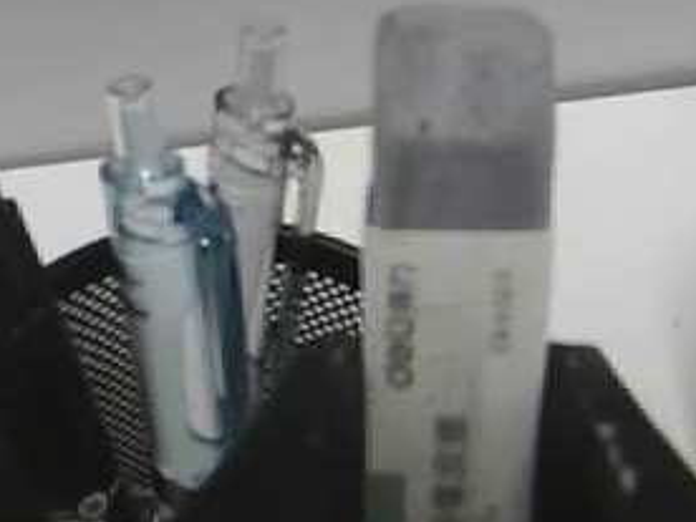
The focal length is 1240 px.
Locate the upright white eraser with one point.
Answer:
(462,150)

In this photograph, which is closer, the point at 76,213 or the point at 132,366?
the point at 132,366

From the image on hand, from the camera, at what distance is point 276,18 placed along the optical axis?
0.284 m

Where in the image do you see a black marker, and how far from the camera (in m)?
(16, 313), 0.159 m

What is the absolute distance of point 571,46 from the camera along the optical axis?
0.328 metres

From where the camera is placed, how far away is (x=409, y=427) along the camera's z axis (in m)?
0.108

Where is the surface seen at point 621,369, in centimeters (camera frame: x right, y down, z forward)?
(6.6, 2.6, 30.2)

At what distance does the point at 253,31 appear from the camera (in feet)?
0.902

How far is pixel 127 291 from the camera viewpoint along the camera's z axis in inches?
6.47

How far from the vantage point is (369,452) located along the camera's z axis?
0.359ft

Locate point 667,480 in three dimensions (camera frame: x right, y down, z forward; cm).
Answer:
(2.3, 1.6, 9.2)

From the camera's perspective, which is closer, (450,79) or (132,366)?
(450,79)

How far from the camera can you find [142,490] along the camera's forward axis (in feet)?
0.576

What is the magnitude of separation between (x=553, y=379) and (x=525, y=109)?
0.024 meters

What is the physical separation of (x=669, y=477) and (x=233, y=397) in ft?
0.307

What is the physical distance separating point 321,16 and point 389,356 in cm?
19.2

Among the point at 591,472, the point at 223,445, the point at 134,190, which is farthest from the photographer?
the point at 223,445

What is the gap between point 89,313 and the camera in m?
0.174
